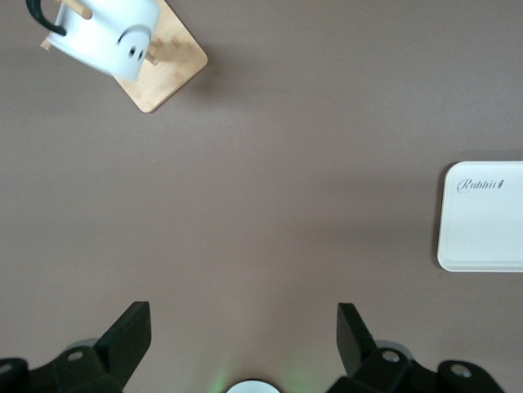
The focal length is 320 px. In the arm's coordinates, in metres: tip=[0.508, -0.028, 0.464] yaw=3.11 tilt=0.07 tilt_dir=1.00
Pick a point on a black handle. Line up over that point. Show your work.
Black handle: pixel (55, 28)
Spot straight below the gripper: (268, 195)
Gap right in the picture ≈ -0.182 m
Gap up in the picture ≈ 0.200 m
Picture right, in the arm's axes = (cos(yaw), sin(yaw)) = (cos(3.11), sin(3.11)) = (-1.000, 0.032)
Picture up, in the arm's axes = (-sin(yaw), cos(yaw)) = (-0.032, -1.000)
Move = gap right × picture right + gap up × picture up = -0.182 × (-1.000, 0.032) + 0.200 × (-0.032, -1.000) = (0.176, -0.206) m
Goal = tip + move = (0.508, -0.028) + (0.176, -0.206) = (0.684, -0.234) m
Length of the move = √(0.176² + (-0.206)²) = 0.271 m
Lined up already (within 0.02 m)? 0.271 ≥ 0.02, so no
